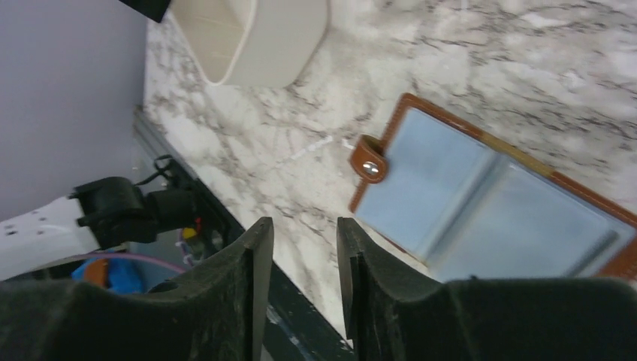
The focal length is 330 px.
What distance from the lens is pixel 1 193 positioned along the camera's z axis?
0.58 m

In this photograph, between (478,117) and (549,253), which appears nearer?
(549,253)

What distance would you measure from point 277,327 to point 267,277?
306mm

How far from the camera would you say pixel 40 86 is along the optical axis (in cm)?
53.5

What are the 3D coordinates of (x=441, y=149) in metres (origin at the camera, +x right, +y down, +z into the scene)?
(0.077, -0.021, 0.208)

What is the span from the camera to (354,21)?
0.26 metres

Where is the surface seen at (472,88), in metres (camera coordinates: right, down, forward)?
(0.096, -0.059, 0.204)

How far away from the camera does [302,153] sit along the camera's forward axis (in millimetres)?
325

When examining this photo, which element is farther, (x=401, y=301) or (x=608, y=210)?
(x=608, y=210)

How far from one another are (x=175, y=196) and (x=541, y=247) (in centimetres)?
45.1

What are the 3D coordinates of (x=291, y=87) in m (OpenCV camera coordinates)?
(-0.030, -0.094, 0.322)

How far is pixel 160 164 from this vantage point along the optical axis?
585 mm

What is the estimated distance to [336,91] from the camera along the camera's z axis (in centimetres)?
28.2

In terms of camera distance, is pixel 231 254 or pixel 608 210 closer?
pixel 231 254

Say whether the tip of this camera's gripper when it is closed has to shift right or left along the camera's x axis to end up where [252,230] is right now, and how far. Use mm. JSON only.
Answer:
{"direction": "left", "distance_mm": 19}

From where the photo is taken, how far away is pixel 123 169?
2.303 feet

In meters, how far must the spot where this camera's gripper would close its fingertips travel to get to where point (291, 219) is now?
0.21

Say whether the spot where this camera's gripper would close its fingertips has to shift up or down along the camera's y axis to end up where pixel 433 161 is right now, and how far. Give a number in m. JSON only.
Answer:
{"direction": "up", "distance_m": 0.032}

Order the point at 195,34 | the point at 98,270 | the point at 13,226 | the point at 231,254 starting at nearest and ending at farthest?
the point at 231,254 → the point at 195,34 → the point at 13,226 → the point at 98,270

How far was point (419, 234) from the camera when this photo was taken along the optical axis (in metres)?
0.23

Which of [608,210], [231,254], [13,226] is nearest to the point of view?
[231,254]

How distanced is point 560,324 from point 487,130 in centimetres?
19.4

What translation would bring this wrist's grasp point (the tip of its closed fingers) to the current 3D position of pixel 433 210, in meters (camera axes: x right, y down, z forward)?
(0.083, 0.000, 0.071)

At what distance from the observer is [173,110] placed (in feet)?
1.74

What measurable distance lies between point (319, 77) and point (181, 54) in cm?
29.8

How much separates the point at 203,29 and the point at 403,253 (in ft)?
0.92

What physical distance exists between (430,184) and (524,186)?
0.06 meters
